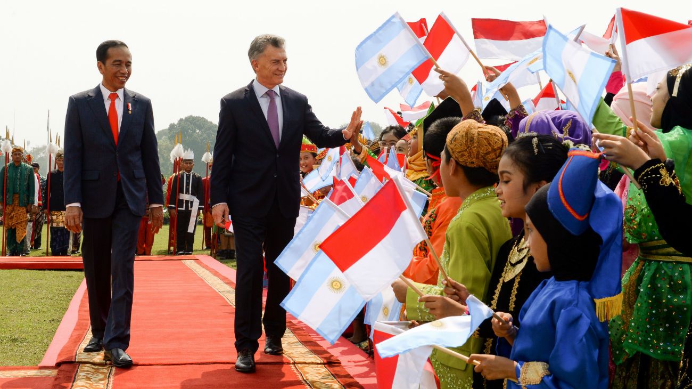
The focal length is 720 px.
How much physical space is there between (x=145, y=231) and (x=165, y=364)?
1025 centimetres

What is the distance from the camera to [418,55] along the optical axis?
4301mm

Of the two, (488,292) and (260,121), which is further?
(260,121)

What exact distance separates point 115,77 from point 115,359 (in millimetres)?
1764

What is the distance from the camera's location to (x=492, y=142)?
2779 mm

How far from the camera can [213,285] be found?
27.8 feet

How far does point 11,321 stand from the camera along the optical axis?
6414 mm

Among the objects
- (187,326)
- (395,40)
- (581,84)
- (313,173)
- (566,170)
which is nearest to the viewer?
(566,170)

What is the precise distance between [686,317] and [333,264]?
5.30ft

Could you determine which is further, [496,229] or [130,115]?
[130,115]

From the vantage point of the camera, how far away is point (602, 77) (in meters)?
2.45

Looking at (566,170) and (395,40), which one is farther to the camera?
(395,40)

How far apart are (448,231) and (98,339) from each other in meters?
2.86

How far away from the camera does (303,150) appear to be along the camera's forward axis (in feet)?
27.0

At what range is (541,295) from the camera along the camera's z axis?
2.21 meters

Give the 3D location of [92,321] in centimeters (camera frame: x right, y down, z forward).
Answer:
(-163, 82, 465)

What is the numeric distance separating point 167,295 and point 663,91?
5942 millimetres

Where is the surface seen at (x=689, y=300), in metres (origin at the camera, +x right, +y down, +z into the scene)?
(1.15, 0.35, 2.41)

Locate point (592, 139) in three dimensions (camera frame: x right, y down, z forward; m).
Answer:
(0.83, -0.19, 2.44)

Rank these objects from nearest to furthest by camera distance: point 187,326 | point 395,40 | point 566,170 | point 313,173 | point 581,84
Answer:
point 566,170 < point 581,84 < point 395,40 < point 187,326 < point 313,173

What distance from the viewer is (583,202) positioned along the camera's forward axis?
6.87ft

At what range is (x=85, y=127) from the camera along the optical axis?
4.58 m

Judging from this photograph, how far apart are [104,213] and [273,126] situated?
1.19m
